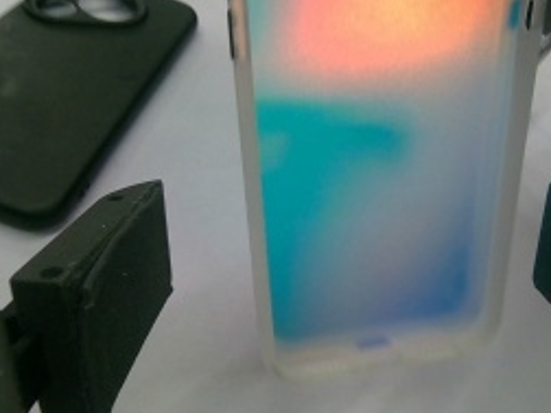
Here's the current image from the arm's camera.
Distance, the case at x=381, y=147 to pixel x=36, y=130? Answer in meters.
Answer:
Just about 0.144 meters.
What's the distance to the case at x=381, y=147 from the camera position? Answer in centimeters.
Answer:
The camera is 11.9 centimeters from the case at x=381, y=147.
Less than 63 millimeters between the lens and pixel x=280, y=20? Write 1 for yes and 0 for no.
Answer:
0
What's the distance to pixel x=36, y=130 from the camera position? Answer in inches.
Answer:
Depth: 7.6 inches.
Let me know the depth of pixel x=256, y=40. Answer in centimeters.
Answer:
About 10.7 centimeters from the camera.
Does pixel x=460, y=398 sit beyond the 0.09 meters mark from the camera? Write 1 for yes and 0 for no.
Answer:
1
